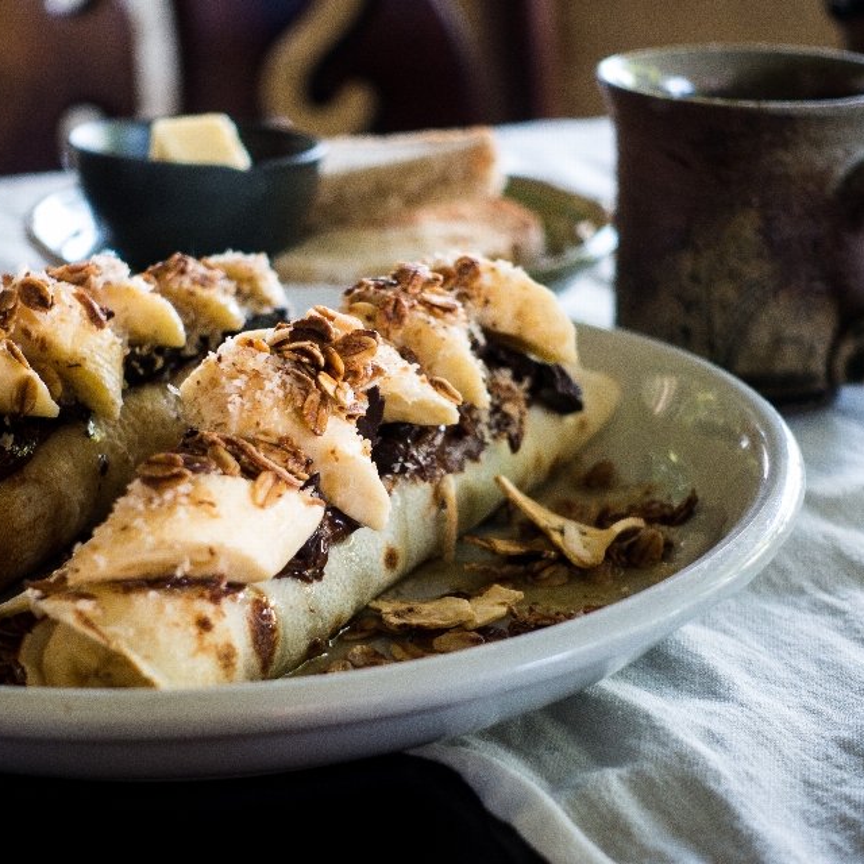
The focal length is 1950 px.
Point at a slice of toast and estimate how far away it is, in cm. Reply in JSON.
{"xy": [416, 240], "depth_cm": 65.3}
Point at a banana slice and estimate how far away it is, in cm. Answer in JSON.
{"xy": [200, 525], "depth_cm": 40.9}
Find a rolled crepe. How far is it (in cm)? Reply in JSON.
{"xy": [284, 605], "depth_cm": 43.6}
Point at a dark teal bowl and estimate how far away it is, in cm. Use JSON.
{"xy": [195, 193], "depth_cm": 60.8}
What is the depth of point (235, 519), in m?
0.412
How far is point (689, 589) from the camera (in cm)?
40.6
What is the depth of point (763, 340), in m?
0.548
